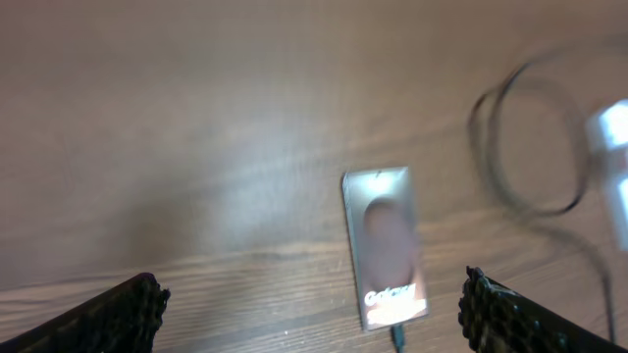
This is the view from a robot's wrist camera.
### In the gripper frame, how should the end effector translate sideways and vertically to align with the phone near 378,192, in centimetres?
The gripper should go 6.9 centimetres to the right and 9.5 centimetres down.

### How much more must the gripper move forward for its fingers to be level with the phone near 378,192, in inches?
Roughly 9.1 inches.

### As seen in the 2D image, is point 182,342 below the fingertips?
Yes.

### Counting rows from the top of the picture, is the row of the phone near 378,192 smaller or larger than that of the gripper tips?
The row number is smaller for the phone near 378,192.

